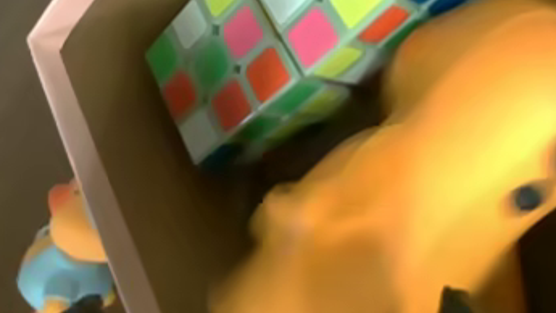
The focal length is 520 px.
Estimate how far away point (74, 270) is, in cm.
29.0
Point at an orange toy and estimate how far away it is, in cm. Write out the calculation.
Pixel: (400, 221)
Endpoints: (350, 139), (495, 267)
Apparent size = √((495 − 350)² + (267 − 139)²) = 193 px
Actual size ≈ 5.2 cm
Depth = focal length × actual size ÷ apparent size = 520 × 5.2 ÷ 193 = 14.0 cm
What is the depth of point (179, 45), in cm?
20.9
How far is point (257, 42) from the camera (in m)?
0.19
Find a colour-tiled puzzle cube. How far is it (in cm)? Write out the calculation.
Pixel: (242, 99)
Endpoints: (174, 20), (282, 138)
Apparent size = √((282 − 174)² + (138 − 20)²) = 160 px
Actual size ≈ 6.4 cm
Depth = focal length × actual size ÷ apparent size = 520 × 6.4 ÷ 160 = 20.8 cm
